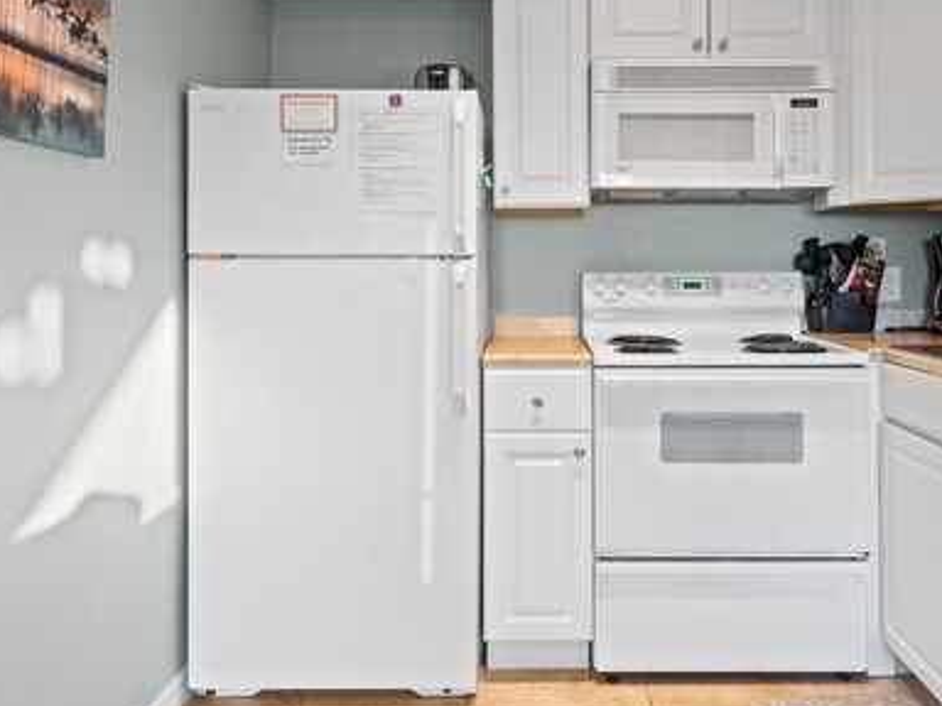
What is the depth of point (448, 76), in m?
2.617
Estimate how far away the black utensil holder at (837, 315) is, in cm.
294.1
